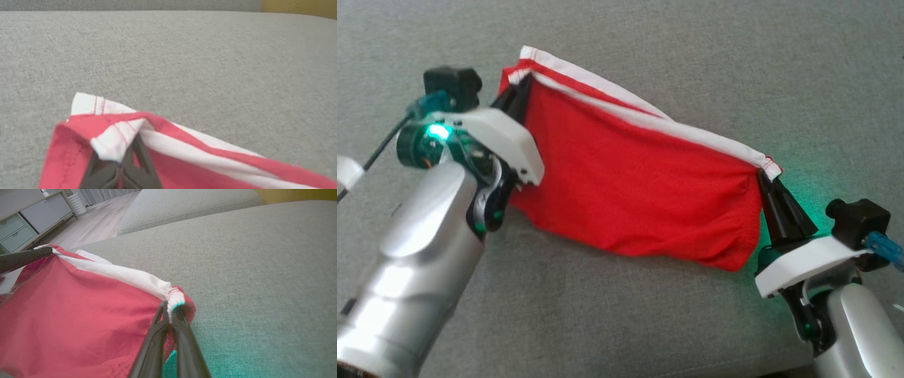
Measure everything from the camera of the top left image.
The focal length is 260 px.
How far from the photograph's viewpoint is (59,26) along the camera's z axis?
0.698 feet

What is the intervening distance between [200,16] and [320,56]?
0.479 ft

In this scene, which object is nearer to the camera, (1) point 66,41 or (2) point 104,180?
(2) point 104,180

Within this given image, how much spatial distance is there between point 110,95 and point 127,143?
0.08 meters

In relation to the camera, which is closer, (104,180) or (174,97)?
(104,180)

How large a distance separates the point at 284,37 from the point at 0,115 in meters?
0.33

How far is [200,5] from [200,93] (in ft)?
1.05

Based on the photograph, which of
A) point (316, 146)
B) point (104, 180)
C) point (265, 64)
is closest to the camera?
point (104, 180)

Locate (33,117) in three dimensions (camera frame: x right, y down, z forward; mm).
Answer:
(-75, 13, 136)

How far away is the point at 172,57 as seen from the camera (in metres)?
0.23

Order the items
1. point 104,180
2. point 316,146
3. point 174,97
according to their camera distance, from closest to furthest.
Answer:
point 104,180
point 174,97
point 316,146

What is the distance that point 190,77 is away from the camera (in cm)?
21.4

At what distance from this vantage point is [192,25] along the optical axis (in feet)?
0.97

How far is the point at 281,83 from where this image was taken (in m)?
0.26

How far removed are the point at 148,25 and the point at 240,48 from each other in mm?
95

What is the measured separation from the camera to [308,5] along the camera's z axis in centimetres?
62.7

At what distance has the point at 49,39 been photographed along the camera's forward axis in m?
0.19

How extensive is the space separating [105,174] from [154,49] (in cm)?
16.3

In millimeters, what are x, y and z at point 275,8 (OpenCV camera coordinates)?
(229, -190, 639)

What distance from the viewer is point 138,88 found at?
18.2 cm

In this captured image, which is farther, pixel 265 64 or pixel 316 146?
pixel 265 64

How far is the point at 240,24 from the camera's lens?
0.34m

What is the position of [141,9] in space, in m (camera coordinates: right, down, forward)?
(-0.042, -0.133, 0.417)
